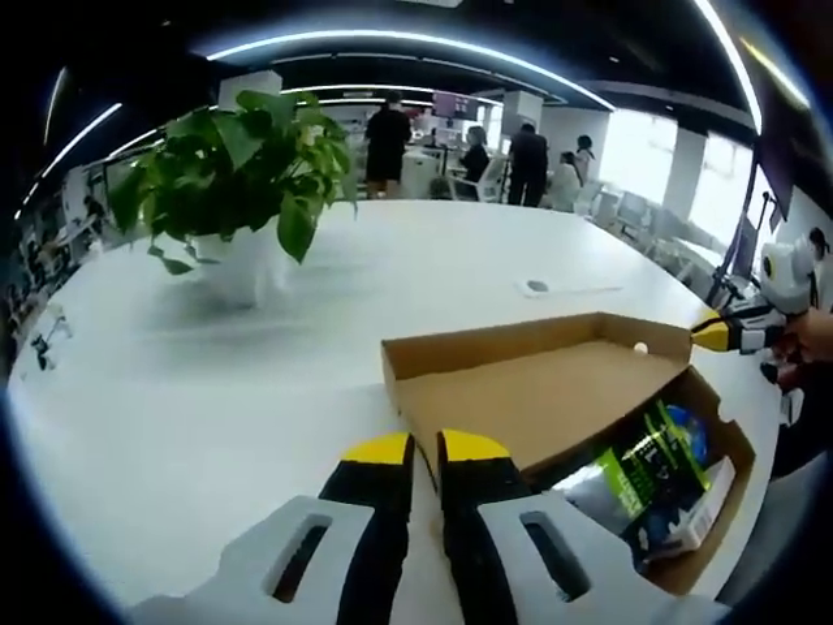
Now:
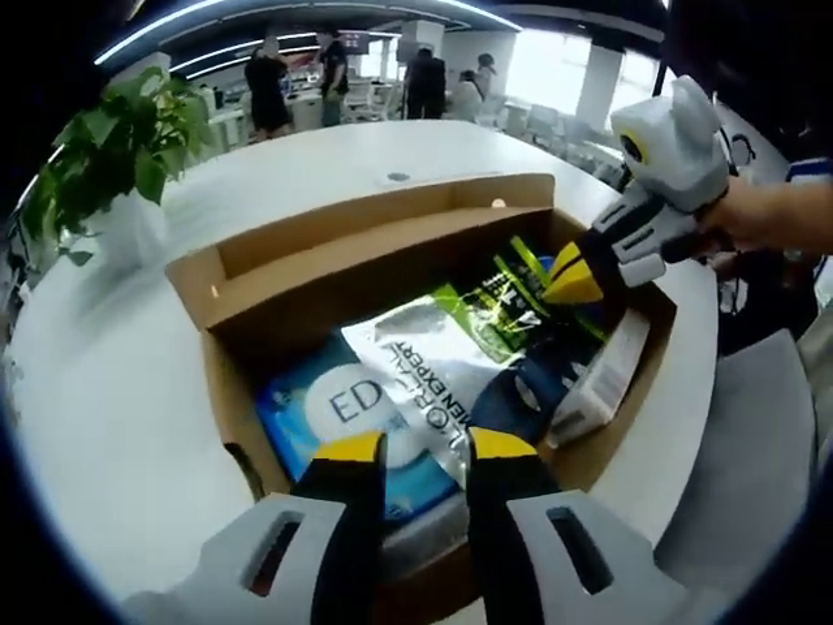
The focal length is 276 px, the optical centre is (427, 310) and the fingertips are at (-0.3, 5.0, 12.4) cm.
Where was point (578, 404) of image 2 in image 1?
[682, 535]
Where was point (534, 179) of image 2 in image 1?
[673, 330]
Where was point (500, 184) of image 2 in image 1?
[643, 328]
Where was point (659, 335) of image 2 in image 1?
[739, 481]
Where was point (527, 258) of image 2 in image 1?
[666, 417]
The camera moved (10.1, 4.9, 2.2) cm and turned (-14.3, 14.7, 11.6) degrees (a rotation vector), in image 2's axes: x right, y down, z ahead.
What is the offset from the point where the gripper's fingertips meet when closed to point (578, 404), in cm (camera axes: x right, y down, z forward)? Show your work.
Match in image 1: (682, 535)
Lens distortion: too large to triangulate
Estimated depth: about 13.5 cm
Right of the camera: about 8.7 cm
Down from the camera: about 5.4 cm
From the fingertips = (right, down, depth) - fingertips = (8.7, 5.4, 13.5) - (-0.3, 5.0, 12.4) = (9.0, 0.4, 1.1) cm
Between the fingers? no
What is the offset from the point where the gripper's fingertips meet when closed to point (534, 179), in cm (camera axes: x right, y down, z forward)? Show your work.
Match in image 1: (673, 330)
Lens distortion: too large to triangulate
Estimated depth: about 25.1 cm
Right of the camera: about 11.3 cm
Down from the camera: about -13.8 cm
From the fingertips = (right, down, depth) - fingertips = (11.3, -13.8, 25.1) - (-0.3, 5.0, 12.4) = (11.6, -18.8, 12.7) cm
Between the fingers? no
